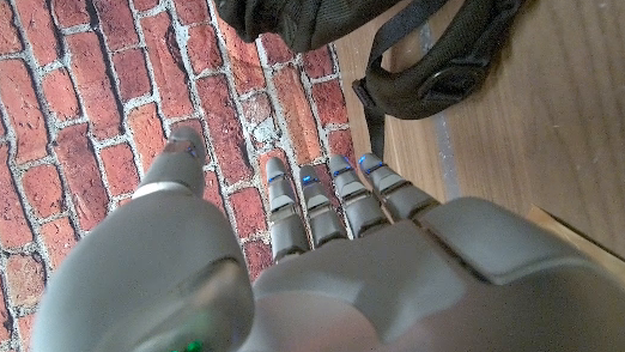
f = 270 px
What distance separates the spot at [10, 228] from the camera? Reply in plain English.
About 43.8 cm.
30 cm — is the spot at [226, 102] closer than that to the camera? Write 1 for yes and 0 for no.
0
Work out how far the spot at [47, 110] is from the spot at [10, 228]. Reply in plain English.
Straight line: 20.3 cm.
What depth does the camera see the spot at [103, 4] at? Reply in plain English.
46.1 cm from the camera.
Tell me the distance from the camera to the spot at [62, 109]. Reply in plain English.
Somewhere near 45.7 cm.
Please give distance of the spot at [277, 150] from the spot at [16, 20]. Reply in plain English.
About 51.6 cm apart.
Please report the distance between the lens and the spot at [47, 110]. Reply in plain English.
Roughly 45.6 cm.
